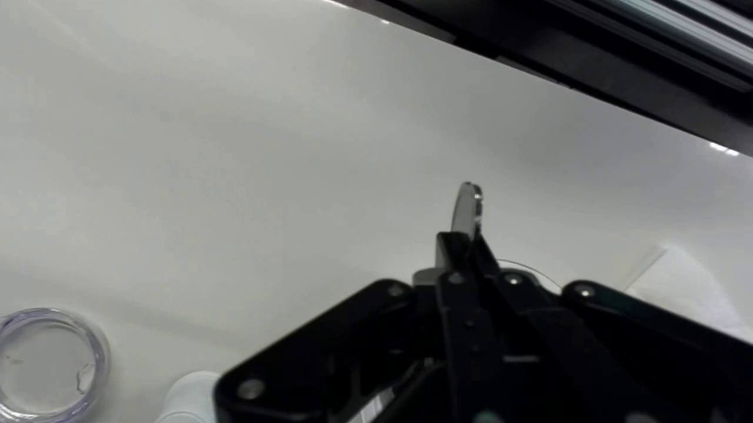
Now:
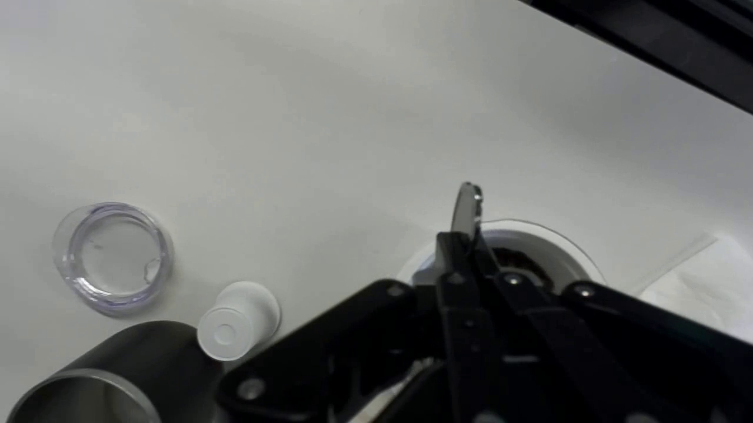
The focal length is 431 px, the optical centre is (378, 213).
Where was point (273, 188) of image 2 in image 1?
[219, 263]
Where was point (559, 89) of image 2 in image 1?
[500, 124]
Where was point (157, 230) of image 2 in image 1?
[88, 330]
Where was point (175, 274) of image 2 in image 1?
[115, 376]
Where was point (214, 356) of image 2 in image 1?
out of view
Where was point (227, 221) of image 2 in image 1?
[170, 308]
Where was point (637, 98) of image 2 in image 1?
[573, 125]
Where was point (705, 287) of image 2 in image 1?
[664, 300]
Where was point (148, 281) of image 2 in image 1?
[82, 390]
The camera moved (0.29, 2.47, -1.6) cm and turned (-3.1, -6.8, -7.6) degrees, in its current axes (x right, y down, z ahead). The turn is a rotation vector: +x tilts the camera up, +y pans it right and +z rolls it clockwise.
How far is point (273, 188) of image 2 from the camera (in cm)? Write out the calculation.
Same point in image 1: (219, 263)
Lens distortion: small
Corrected for the turn = (219, 263) rotated by (3.1, 6.8, 7.6) degrees = (272, 221)
Parallax in y = 221 - 188 = 33 px
Pixels from centre = 221 - 213 = 8 px
Depth = (focal length × move down - pixels from centre × move ahead) / parallax = (431 × 2.47 - 8 × (-1.6)) / 33 = (1064.57 - (-12.8)) / 33 = 1077.37 / 33 = 32.6 cm
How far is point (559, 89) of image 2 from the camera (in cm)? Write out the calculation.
Same point in image 1: (500, 124)
Lens distortion: small
Corrected for the turn = (500, 124) rotated by (3.1, 6.8, 7.6) degrees = (572, 116)
Parallax in y = 116 - 89 = 27 px
Pixels from centre = 116 - 213 = -97 px
Depth = (focal length × move down - pixels from centre × move ahead) / parallax = (431 × 2.47 - (-97) × (-1.6)) / 27 = (1064.57 - 155.2) / 27 = 909.37 / 27 = 33.7 cm
